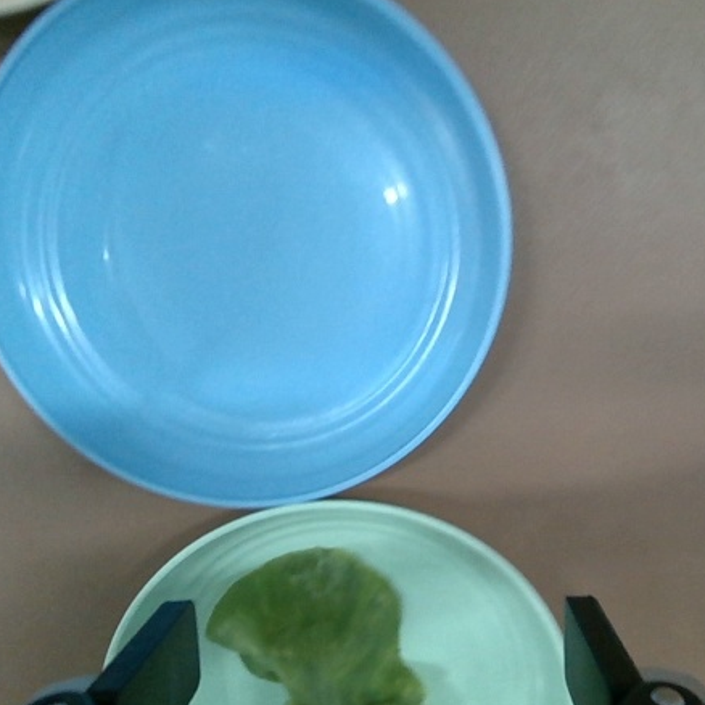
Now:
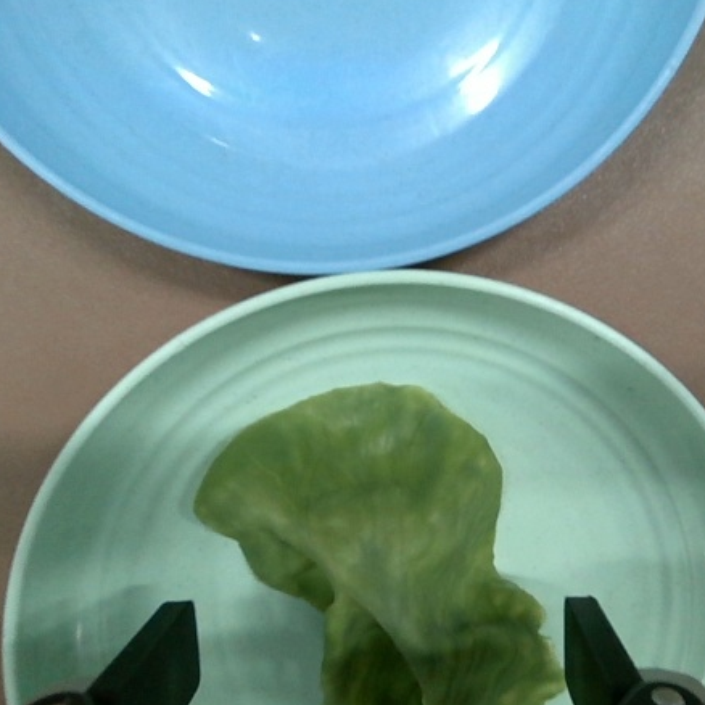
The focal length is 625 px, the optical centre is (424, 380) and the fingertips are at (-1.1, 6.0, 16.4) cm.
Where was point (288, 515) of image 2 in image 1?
[259, 647]
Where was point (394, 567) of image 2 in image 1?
[324, 676]
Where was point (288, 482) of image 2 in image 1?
[260, 623]
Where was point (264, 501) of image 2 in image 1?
[245, 637]
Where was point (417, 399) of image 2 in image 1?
[342, 558]
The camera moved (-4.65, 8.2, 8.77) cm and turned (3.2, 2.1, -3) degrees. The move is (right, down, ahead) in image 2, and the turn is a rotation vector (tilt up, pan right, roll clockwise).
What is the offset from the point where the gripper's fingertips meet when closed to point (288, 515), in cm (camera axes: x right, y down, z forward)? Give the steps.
In image 1: (259, 647)
Lens distortion: small
Without the rotation = (259, 647) rotated by (-3.2, -2.1, 3) degrees = (214, 682)
Shift in y = 682 - 515 = 167 px
Pixels from centre = 682 - 380 = 302 px
Depth = (focal length × move down - pixels from centre × move ahead) / shift = (625 × 8.2 - 302 × 8.77) / 167 = (5125 - 2648.54) / 167 = 2476.46 / 167 = 14.8 cm
Right of the camera = (x - centre x) × depth / focal length = (288 - 424) × 14.8 / 625 = -3.2 cm
Down from the camera = (y - centre y) × depth / focal length = (515 - 380) × 14.8 / 625 = 3.2 cm
Offset = (right, down, depth) - fingertips = (-3.2, 3.2, 14.8) - (-1.1, 6.0, 16.4) = (-2.1, -2.8, -1.6) cm
Would the fingertips close on that exact spot? no
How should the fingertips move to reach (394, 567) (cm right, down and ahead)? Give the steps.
In image 1: (324, 676)
Lens distortion: small
Without the rotation = (324, 676) rotated by (-3.2, -2.1, 3) degrees = (280, 716)
Shift in y = 716 - 567 = 149 px
Pixels from centre = 716 - 380 = 336 px
Depth = (focal length × move down - pixels from centre × move ahead) / shift = (625 × 8.2 - 336 × 8.77) / 149 = (5125 - 2946.72) / 149 = 2178.28 / 149 = 14.6 cm
Right of the camera = (x - centre x) × depth / focal length = (394 - 424) × 14.6 / 625 = -0.7 cm
Down from the camera = (y - centre y) × depth / focal length = (567 - 380) × 14.6 / 625 = 4.4 cm
Offset = (right, down, depth) - fingertips = (-0.7, 4.4, 14.6) - (-1.1, 6.0, 16.4) = (0.4, -1.6, -1.8) cm
Would the fingertips close on that exact spot? maybe
